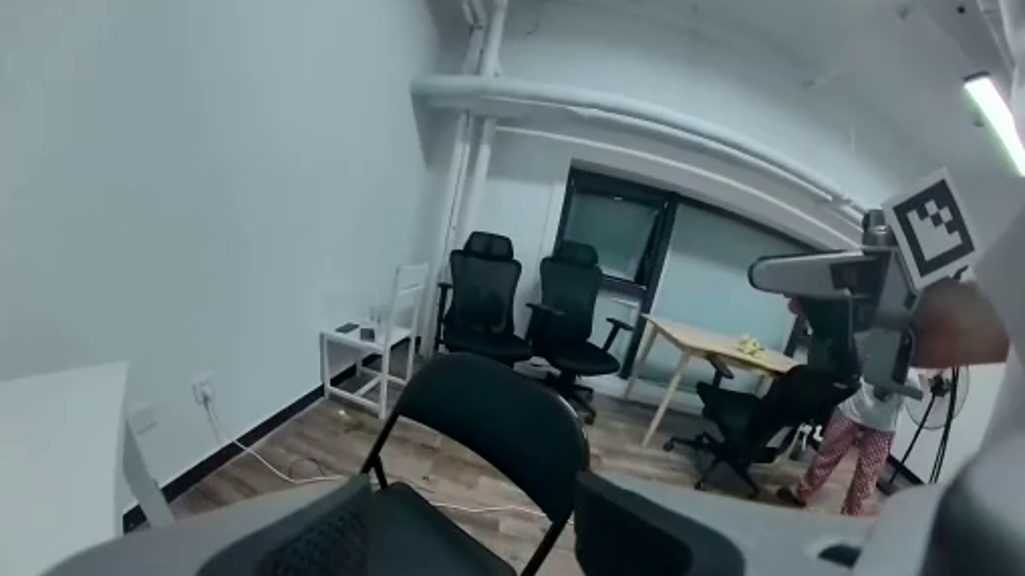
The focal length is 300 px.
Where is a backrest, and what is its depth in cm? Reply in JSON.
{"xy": [484, 268], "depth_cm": 214.9}
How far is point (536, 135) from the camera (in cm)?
213.0
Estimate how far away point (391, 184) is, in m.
1.88
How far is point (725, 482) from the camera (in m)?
1.48
